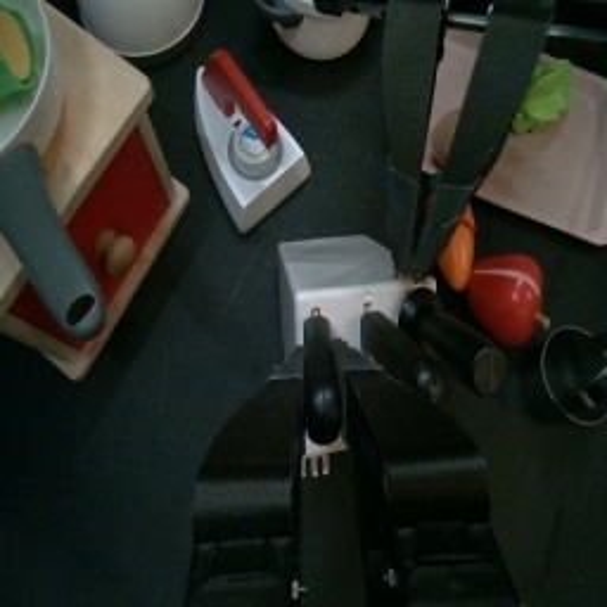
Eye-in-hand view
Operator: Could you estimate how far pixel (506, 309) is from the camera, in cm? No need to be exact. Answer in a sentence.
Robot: Pixel (506, 309) sits about 26 cm away.
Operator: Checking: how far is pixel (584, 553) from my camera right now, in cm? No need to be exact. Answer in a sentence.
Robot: The depth is 25 cm.
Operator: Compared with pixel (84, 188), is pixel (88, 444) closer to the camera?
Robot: no
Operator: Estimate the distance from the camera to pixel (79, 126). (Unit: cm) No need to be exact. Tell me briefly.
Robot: Depth: 20 cm.
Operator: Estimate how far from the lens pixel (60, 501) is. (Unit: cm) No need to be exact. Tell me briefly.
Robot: 25 cm, roughly.
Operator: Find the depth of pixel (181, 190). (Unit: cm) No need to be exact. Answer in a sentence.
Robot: It's about 30 cm away.
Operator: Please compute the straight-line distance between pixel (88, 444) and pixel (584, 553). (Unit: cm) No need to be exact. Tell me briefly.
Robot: Straight line: 35 cm.
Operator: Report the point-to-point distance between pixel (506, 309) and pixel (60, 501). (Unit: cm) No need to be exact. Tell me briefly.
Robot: About 33 cm, straight-line.
